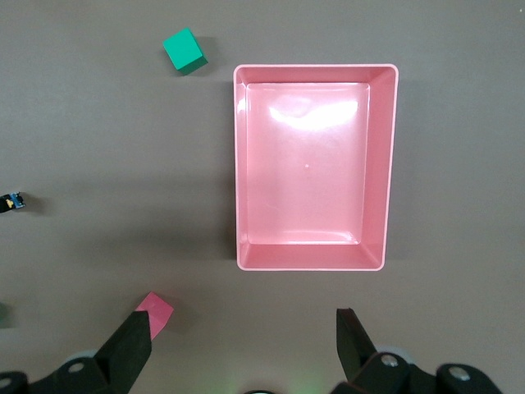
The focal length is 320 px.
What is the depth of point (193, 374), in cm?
68.7
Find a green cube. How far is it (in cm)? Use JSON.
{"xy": [184, 52], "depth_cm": 50.5}
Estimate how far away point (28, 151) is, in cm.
59.1
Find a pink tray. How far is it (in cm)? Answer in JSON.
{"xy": [314, 125], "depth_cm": 57.0}
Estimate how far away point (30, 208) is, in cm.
61.4
